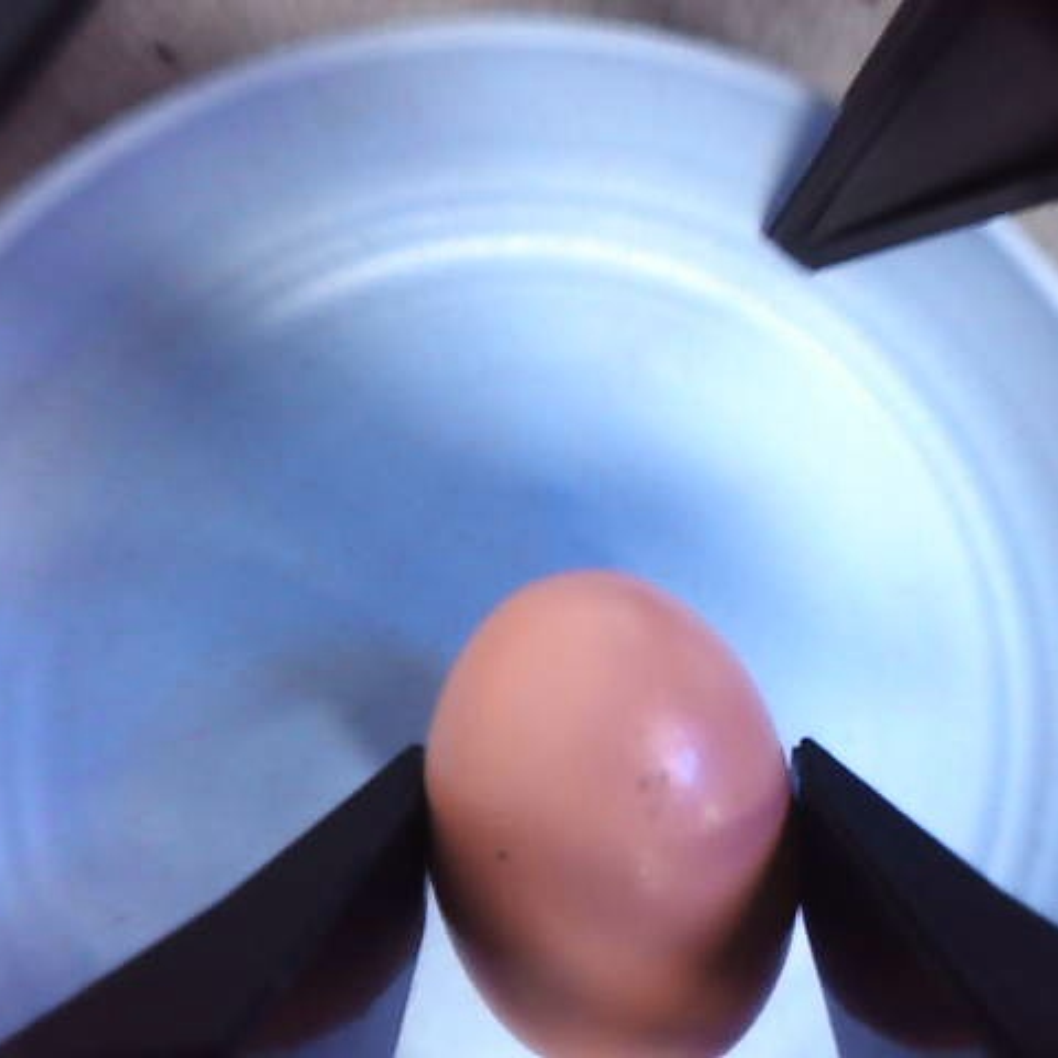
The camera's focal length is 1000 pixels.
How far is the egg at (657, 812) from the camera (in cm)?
11.1
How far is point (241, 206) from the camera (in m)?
0.157
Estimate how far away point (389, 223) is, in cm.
16.9
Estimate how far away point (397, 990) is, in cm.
10.6
